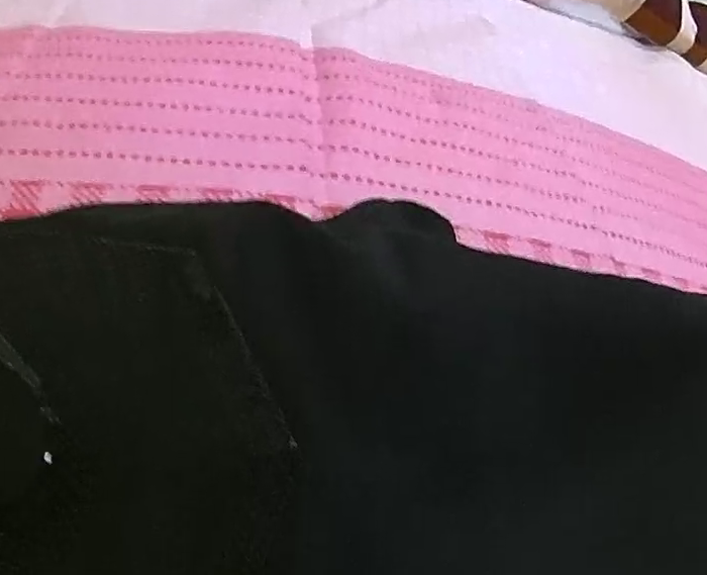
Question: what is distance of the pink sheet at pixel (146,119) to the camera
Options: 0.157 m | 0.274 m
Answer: 0.274 m

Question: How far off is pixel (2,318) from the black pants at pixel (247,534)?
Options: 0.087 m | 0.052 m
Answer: 0.087 m

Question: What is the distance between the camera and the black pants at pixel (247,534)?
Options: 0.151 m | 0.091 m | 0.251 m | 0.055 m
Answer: 0.151 m

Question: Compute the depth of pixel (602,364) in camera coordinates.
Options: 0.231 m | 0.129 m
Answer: 0.231 m

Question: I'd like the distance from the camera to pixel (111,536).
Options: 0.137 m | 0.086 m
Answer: 0.137 m

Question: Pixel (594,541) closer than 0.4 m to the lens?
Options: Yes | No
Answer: Yes

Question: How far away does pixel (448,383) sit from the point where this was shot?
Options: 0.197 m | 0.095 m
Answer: 0.197 m

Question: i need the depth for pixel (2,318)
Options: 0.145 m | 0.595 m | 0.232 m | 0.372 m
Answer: 0.145 m

